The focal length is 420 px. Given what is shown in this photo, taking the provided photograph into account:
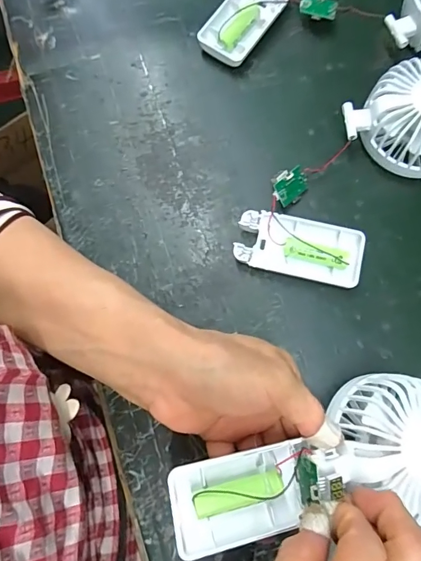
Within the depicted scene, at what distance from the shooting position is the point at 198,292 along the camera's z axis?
1.072 ft

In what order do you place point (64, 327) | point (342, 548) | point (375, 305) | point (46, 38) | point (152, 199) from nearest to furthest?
point (342, 548), point (64, 327), point (375, 305), point (152, 199), point (46, 38)

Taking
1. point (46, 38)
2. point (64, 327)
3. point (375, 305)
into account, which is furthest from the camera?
point (46, 38)

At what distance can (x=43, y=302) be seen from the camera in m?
0.251

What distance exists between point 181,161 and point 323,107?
5.28 inches

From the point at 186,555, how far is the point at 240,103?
335mm

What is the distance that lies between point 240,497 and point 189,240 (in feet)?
0.621

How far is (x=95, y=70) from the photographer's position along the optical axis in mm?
379

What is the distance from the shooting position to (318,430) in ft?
0.729

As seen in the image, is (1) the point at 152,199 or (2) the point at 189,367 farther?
(1) the point at 152,199

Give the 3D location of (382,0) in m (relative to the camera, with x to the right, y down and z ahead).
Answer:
(0.162, -0.262, 0.390)

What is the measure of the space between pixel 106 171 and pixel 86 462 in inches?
9.00

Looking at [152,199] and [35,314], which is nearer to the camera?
[35,314]

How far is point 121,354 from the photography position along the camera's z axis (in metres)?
0.229

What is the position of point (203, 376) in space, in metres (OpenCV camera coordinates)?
(-0.003, 0.048, 0.210)

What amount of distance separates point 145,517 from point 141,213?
223mm

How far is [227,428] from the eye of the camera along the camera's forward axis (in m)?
0.252

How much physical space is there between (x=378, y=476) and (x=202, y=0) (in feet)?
1.357

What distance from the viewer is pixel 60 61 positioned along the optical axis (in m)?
0.382

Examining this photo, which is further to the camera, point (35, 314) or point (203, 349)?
point (35, 314)

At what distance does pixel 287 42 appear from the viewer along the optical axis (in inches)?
15.06

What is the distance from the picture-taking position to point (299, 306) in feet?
1.045

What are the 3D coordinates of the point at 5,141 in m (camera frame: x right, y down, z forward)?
(-0.387, -0.262, 0.833)
